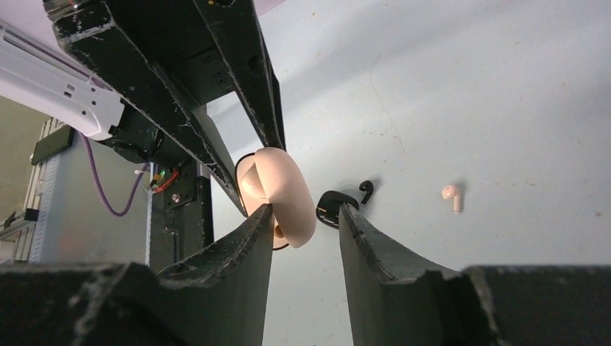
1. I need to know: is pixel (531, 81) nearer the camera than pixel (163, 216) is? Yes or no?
yes
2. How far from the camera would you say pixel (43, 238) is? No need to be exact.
70 centimetres
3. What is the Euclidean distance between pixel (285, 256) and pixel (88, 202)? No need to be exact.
51 centimetres
